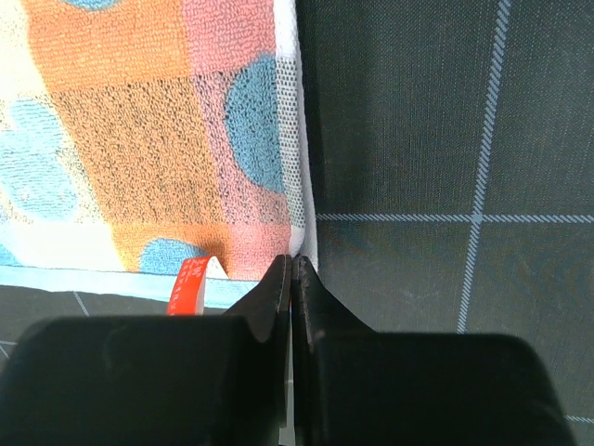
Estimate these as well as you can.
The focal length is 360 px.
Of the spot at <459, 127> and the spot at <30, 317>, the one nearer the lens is the spot at <459, 127>.
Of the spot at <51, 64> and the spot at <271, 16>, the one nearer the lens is the spot at <271, 16>.
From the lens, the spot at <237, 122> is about 13 cm away.
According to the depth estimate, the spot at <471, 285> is 15 cm from the camera.
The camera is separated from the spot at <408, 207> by 14 cm.
